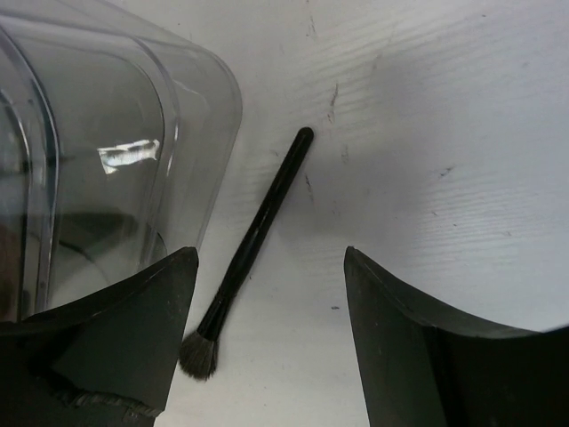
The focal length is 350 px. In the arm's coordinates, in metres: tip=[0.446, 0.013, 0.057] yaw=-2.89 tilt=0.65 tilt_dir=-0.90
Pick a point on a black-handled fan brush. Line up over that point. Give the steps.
Black-handled fan brush: pixel (198, 350)
Spot straight below the gripper: (295, 229)
Offset right in the picture ~ -0.065 m
Offset up in the picture ~ -0.094 m
Picture right, in the arm's axes = (cos(yaw), sin(yaw)) = (cos(-2.89), sin(-2.89)) = (-0.969, -0.249)
Picture up, in the arm's axes = (-sin(yaw), cos(yaw)) = (0.249, -0.969)
Move = offset right * picture right + offset up * picture up = -0.065 * (-0.969, -0.249) + (-0.094) * (0.249, -0.969) = (0.040, 0.107) m
New position = tip + move = (0.446, 0.013) + (0.040, 0.107) = (0.486, 0.120) m
Length of the move = sqrt(0.040**2 + 0.107**2) = 0.114 m
Already lined up (within 0.02 m)? 0.114 >= 0.02, so no
